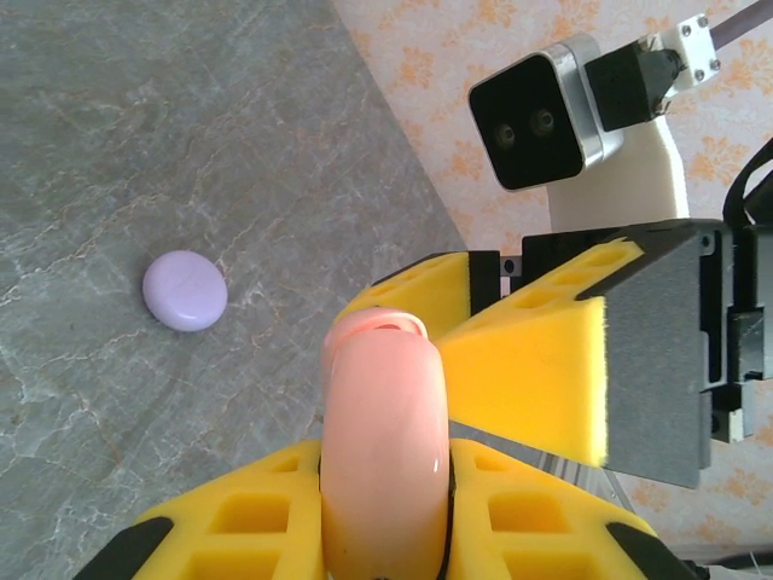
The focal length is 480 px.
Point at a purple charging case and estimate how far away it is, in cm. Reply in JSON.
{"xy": [185, 290], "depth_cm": 27.3}
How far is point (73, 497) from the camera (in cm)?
21.5
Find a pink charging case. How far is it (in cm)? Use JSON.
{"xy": [384, 448], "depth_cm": 6.7}
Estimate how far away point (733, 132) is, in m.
0.50
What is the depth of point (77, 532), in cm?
21.2
